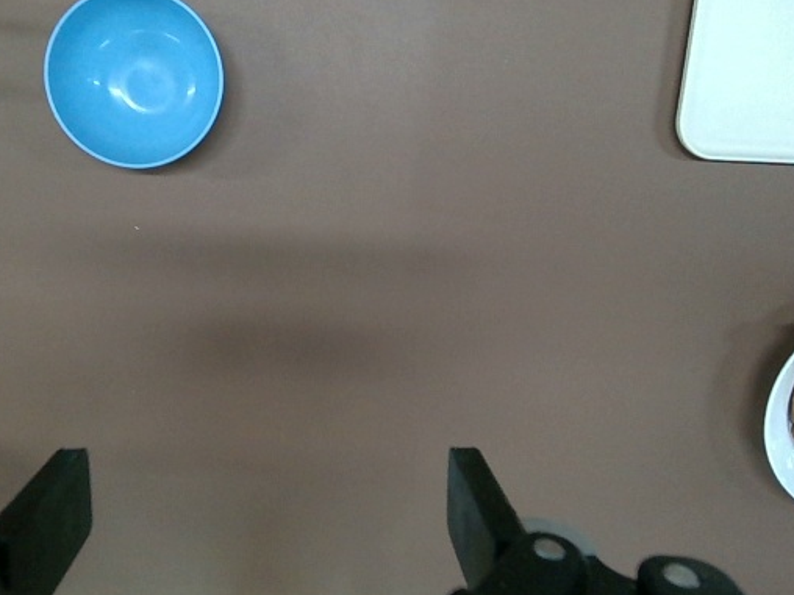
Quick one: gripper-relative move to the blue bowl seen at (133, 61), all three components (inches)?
Left: 5.3 in; up: 6.7 in; forward: 13.5 in.

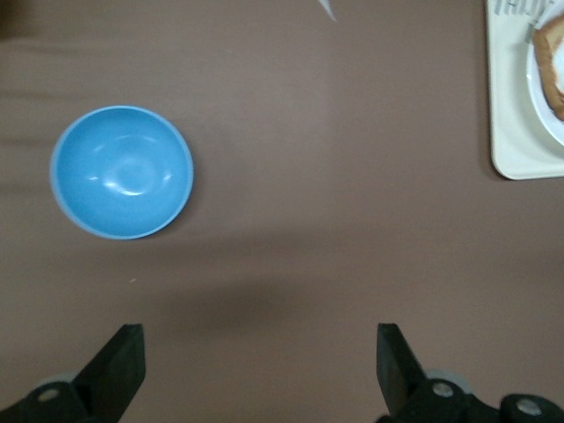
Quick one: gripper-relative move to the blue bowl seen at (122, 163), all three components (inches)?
Left: 6.7 in; up: 2.4 in; forward: 10.8 in.

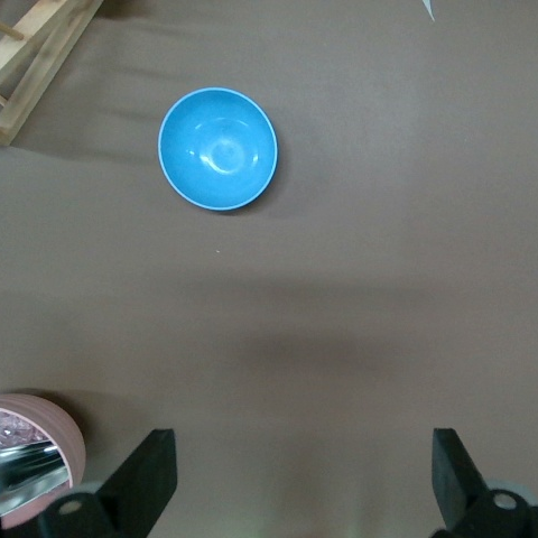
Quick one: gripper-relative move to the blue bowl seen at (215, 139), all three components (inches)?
Left: 5.2 in; up: 7.6 in; forward: 14.9 in.

